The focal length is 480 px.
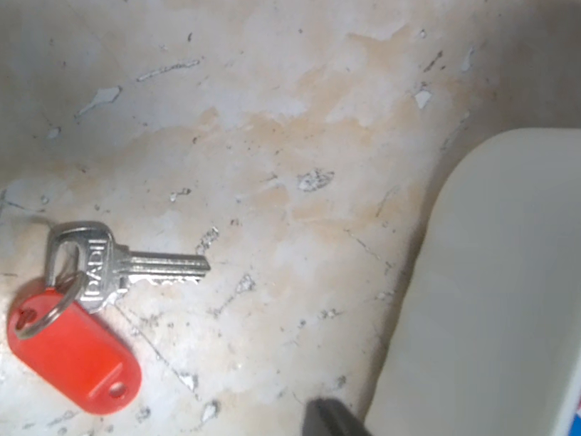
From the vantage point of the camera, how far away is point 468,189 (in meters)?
0.194

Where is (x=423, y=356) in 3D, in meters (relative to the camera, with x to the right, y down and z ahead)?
(0.043, 0.044, 0.194)

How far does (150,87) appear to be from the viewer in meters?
0.131

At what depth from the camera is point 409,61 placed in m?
0.183

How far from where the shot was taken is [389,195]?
0.194 metres

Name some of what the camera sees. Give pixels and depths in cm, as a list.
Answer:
- red-tagged key (75, 352): 13.5 cm
- box (496, 315): 17.2 cm

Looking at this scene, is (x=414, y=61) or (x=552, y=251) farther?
(x=414, y=61)

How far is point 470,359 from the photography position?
0.178m

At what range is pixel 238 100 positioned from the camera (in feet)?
0.487

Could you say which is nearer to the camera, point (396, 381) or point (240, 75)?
point (240, 75)

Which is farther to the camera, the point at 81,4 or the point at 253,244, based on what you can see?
the point at 253,244

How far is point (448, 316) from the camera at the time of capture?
187 mm

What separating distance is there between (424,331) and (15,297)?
0.141 m

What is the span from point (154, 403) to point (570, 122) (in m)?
0.206

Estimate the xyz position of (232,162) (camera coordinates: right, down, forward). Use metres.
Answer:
(-0.019, -0.017, 0.153)

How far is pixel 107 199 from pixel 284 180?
0.200 ft

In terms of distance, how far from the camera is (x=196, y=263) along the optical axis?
15.5 cm

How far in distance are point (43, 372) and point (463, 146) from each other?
0.565 ft
